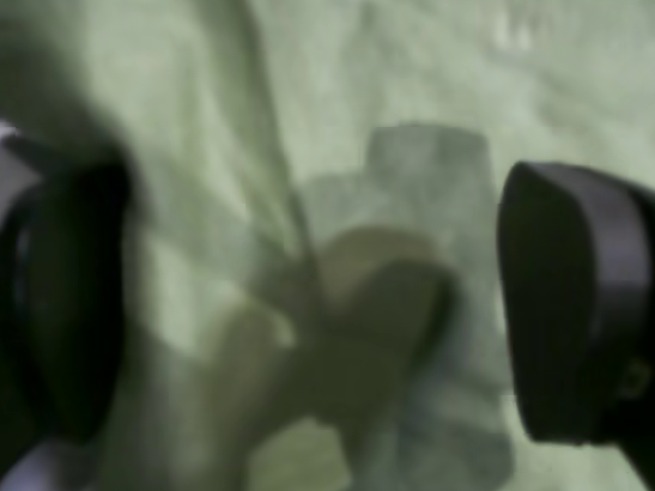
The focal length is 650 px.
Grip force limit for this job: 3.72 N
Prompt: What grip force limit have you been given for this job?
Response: 3.72 N

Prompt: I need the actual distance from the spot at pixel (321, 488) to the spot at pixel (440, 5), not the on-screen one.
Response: 9.8 centimetres.

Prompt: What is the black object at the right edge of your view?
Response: A gripper finger

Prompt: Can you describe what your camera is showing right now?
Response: A blurry close-up of pale green, wrinkled cloth with shadows across it, and a dark gripper finger on each side.

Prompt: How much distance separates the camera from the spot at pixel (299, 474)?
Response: 11.7 centimetres.

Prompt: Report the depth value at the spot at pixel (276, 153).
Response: 12.1 centimetres.

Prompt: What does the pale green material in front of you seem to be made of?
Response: Fabric

